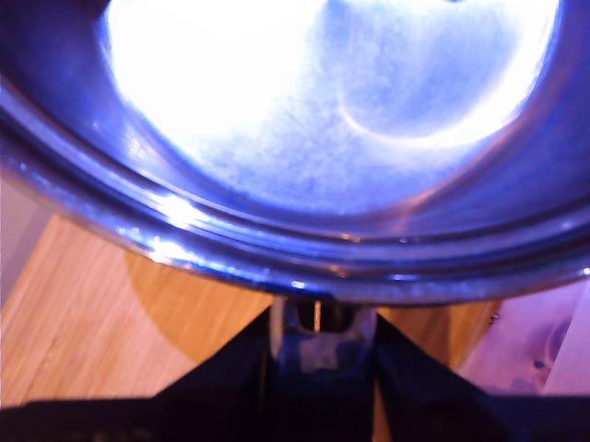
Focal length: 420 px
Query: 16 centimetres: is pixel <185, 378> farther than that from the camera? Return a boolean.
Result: False
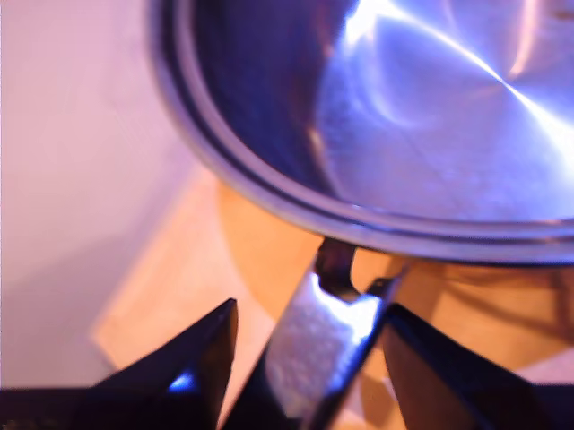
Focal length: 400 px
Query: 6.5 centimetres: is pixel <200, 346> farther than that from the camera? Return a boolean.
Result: True
